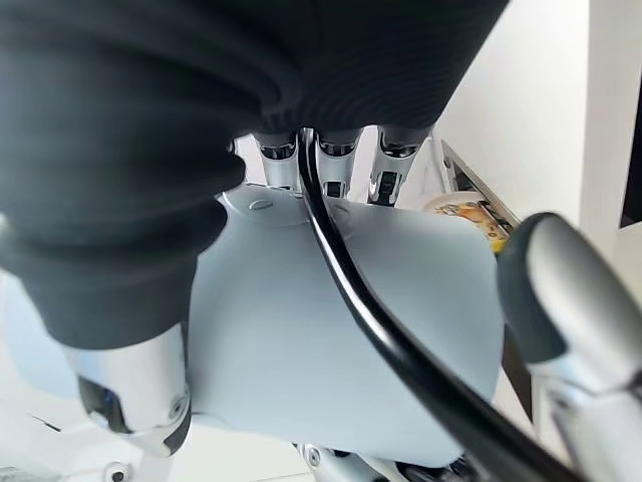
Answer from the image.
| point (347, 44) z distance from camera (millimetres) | 61 |
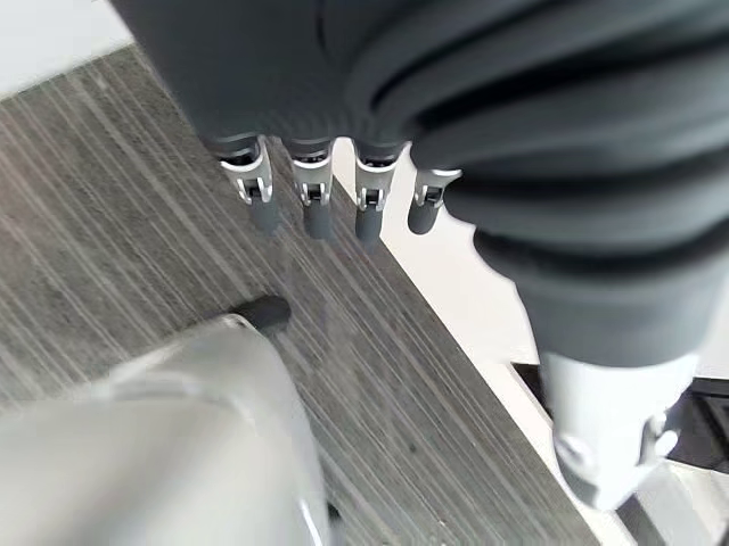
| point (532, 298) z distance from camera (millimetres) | 94 |
